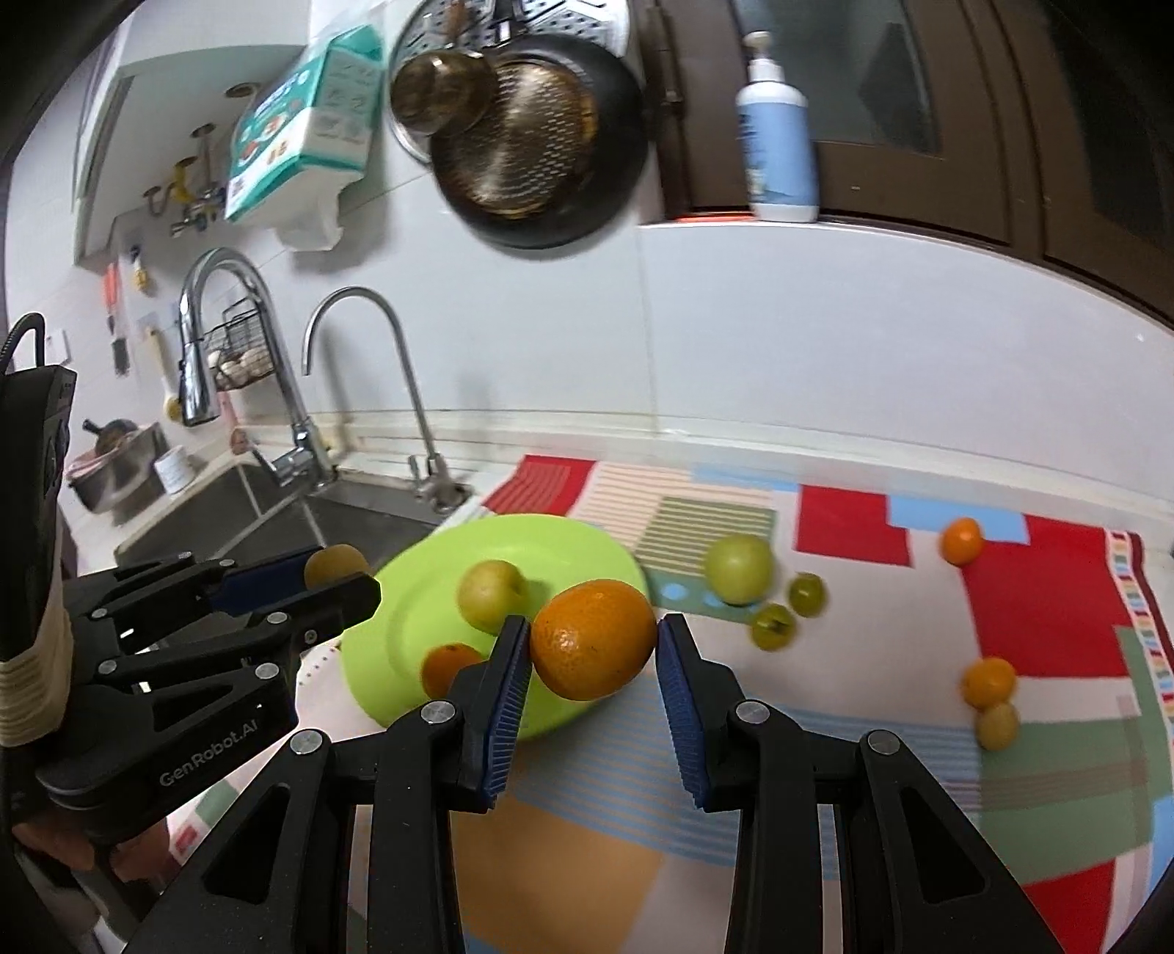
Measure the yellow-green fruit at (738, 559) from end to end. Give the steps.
Real size ≈ 4.8 cm
Edge pixels: (738, 533), (738, 605)
Size in the image = 605 - 533 = 72 px
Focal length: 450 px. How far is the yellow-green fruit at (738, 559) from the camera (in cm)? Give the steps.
Distance from the camera = focal length * real size / size in the image = 450 * 4.8 / 72 = 30.0 cm
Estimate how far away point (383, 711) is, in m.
0.234
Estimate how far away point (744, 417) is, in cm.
41.0
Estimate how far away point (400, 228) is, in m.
0.430
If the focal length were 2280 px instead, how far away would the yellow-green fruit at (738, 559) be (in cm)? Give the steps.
Distance from the camera = focal length * real size / size in the image = 2280 * 4.8 / 72 = 152.0 cm
